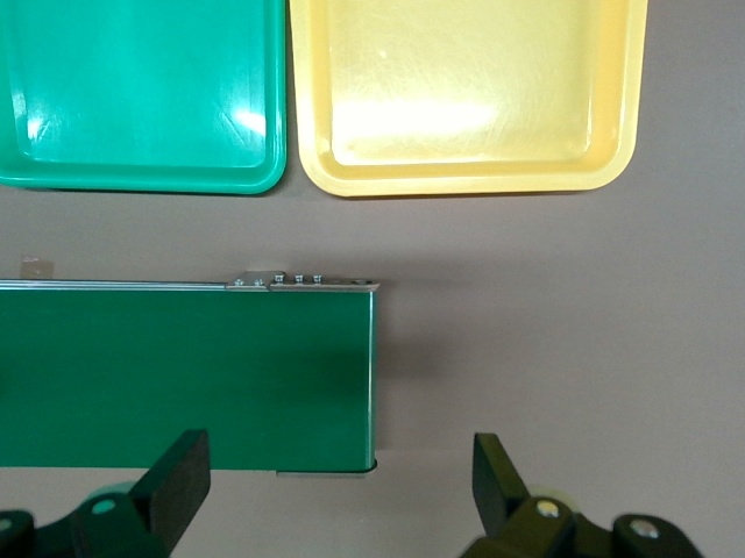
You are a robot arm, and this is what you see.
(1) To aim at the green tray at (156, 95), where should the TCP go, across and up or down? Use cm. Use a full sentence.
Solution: For the TCP to aim directly at the green tray at (156, 95), the required in-plane correction is 16.9 cm left and 18.9 cm up.
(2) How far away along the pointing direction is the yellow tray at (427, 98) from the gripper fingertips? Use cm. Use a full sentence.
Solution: Only counting the approach direction, the yellow tray at (427, 98) is forward of the fingertip plane by 23.0 cm.
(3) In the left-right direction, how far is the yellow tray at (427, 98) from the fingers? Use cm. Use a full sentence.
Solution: To be in line with the yellow tray at (427, 98), the fingertips should slide 5.6 cm right.
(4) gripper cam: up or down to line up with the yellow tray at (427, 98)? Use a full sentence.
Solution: Aiming the end effector at the yellow tray at (427, 98) requires, in the camera image, a move up.
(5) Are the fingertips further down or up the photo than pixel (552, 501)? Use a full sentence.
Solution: In the photo, the fingertips appear further up.
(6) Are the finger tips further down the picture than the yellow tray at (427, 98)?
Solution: Yes.
